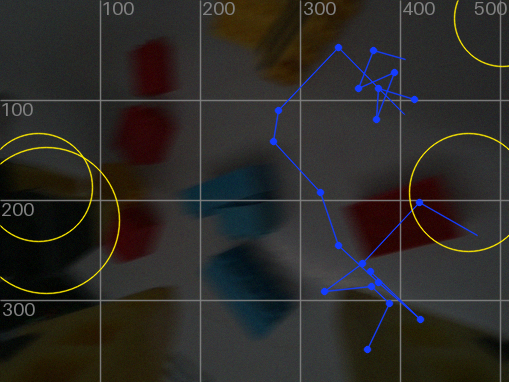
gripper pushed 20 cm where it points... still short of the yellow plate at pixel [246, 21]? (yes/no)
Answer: no
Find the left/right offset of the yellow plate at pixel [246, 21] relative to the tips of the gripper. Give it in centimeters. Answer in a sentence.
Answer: Seen from the wrist camera, the yellow plate at pixel [246, 21] is offset from the fingertips by 0.7 cm to the left.
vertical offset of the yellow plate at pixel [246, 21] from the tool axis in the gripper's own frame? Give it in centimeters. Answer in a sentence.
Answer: To line the gripper up with the yellow plate at pixel [246, 21] in its own frame, it must move 8.0 cm up.
